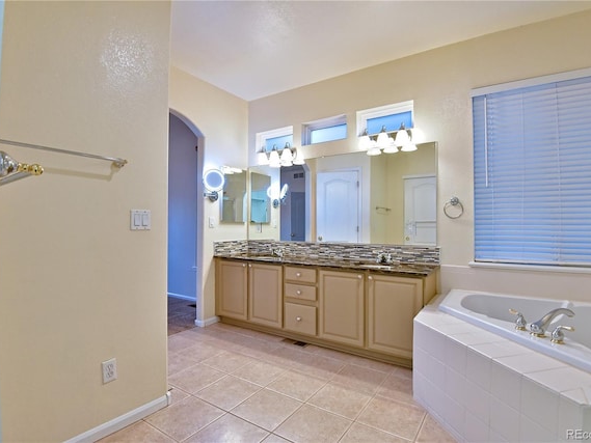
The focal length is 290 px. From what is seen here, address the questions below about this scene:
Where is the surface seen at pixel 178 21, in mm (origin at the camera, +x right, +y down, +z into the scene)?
(-927, -1588, 2353)

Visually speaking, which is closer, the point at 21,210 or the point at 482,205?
the point at 21,210

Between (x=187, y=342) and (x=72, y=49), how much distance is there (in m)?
2.48

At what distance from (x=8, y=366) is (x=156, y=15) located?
2.03m

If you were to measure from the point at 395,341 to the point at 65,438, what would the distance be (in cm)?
214

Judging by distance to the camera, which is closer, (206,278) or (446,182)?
(446,182)

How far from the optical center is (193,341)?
2.92 m

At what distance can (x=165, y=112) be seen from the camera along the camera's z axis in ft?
6.27

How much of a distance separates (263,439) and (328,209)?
2.23 meters

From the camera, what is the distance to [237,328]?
3305 mm

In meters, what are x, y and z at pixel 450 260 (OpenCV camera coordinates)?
(1.38, 0.35, 2.59)

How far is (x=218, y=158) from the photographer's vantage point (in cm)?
353

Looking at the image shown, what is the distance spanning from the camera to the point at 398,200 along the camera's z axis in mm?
2890

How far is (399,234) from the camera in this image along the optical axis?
2.86 m

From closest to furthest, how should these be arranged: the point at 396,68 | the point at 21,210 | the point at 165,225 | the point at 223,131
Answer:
1. the point at 21,210
2. the point at 165,225
3. the point at 396,68
4. the point at 223,131

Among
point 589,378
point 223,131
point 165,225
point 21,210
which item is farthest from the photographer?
point 223,131

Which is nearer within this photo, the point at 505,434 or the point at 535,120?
the point at 505,434

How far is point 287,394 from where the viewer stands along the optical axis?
1989mm

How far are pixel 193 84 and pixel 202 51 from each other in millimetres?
569

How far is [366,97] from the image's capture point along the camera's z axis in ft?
10.1

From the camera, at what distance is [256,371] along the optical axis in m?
2.31

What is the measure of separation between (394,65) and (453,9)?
745 millimetres

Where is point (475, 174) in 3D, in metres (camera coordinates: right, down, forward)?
(1.55, -0.40, 2.51)
